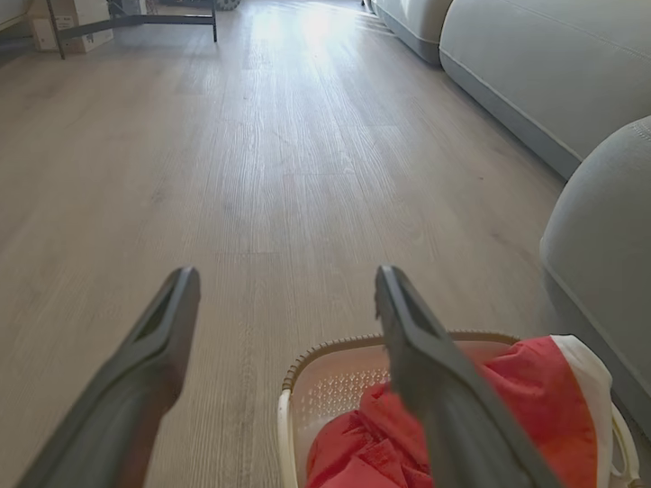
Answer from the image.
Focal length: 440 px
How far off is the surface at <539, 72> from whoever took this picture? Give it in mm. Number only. 1075
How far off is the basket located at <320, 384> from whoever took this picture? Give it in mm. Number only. 485
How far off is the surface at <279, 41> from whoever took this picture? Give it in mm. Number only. 2197
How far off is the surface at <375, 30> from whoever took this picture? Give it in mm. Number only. 2419
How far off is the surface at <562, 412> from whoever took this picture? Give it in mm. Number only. 423
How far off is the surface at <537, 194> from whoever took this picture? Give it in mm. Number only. 1050
